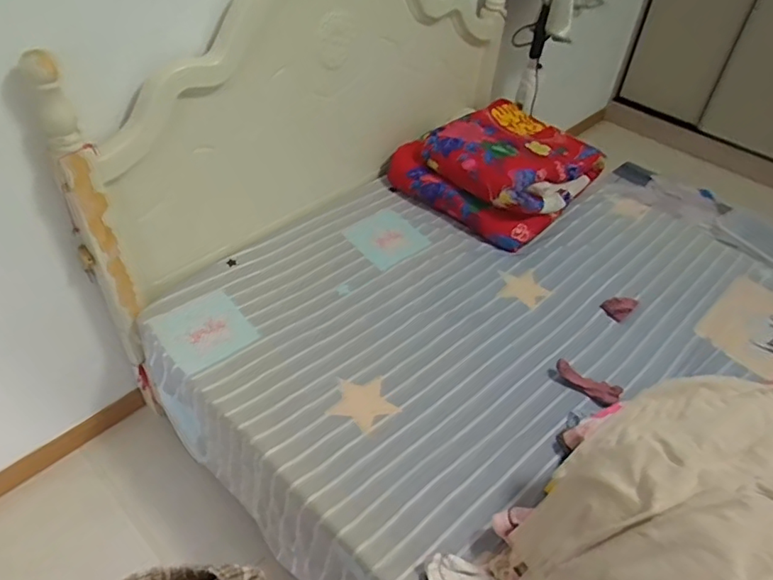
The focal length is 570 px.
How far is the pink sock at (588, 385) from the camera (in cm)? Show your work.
Opposite edges: (556, 368), (619, 399)
Real span: about 16.6 cm
Apparent span = sqrt((619 - 556)^2 + (399 - 368)^2) = 70 px
Depth = focal length * real span / apparent span = 570 * 16.6 / 70 = 135.2 cm
